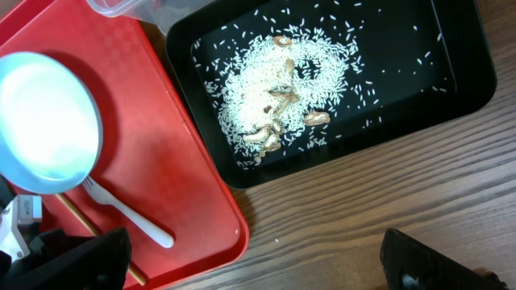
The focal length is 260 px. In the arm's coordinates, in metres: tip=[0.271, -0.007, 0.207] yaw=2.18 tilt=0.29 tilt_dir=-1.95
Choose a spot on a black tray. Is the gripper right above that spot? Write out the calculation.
Black tray: pixel (413, 109)
Where the gripper would land: (285, 140)
Gap right in the picture: about 0.133 m
Gap up in the picture: about 0.038 m
Picture right, in the arm's axes = (cos(yaw), sin(yaw)) = (cos(2.18), sin(2.18)) = (-0.572, 0.820)
Picture up, in the arm's axes = (-sin(yaw), cos(yaw)) = (-0.820, -0.572)
Move = gap right * picture right + gap up * picture up = 0.133 * (-0.572, 0.820) + 0.038 * (-0.820, -0.572) = (-0.107, 0.087) m
Target = tip + move = (0.271, -0.007) + (-0.107, 0.087) = (0.164, 0.080) m
Length of the move = sqrt((-0.107)^2 + 0.087^2) = 0.138 m
Lined up (within 0.02 m)? 0.138 >= 0.02, so no
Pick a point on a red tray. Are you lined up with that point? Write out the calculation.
Red tray: pixel (155, 169)
Where the gripper would land: (285, 140)
Gap right in the picture: about -0.170 m
Gap up in the picture: about -0.046 m
Picture right, in the arm's axes = (cos(yaw), sin(yaw)) = (cos(2.18), sin(2.18)) = (-0.572, 0.820)
Picture up, in the arm's axes = (-sin(yaw), cos(yaw)) = (-0.820, -0.572)
Move = gap right * picture right + gap up * picture up = -0.170 * (-0.572, 0.820) + (-0.046) * (-0.820, -0.572) = (0.135, -0.113) m
Target = tip + move = (0.271, -0.007) + (0.135, -0.113) = (0.406, -0.120) m
Length of the move = sqrt(0.135^2 + (-0.113)^2) = 0.176 m
Lined up (within 0.02 m)? 0.176 >= 0.02, so no
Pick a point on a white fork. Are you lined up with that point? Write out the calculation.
White fork: pixel (101, 196)
Where the gripper would land: (285, 140)
Gap right in the picture: about -0.253 m
Gap up in the picture: about -0.089 m
Picture right, in the arm's axes = (cos(yaw), sin(yaw)) = (cos(2.18), sin(2.18)) = (-0.572, 0.820)
Picture up, in the arm's axes = (-sin(yaw), cos(yaw)) = (-0.820, -0.572)
Move = gap right * picture right + gap up * picture up = -0.253 * (-0.572, 0.820) + (-0.089) * (-0.820, -0.572) = (0.218, -0.157) m
Target = tip + move = (0.271, -0.007) + (0.218, -0.157) = (0.489, -0.164) m
Length of the move = sqrt(0.218^2 + (-0.157)^2) = 0.269 m
Lined up (within 0.02 m)? 0.269 >= 0.02, so no
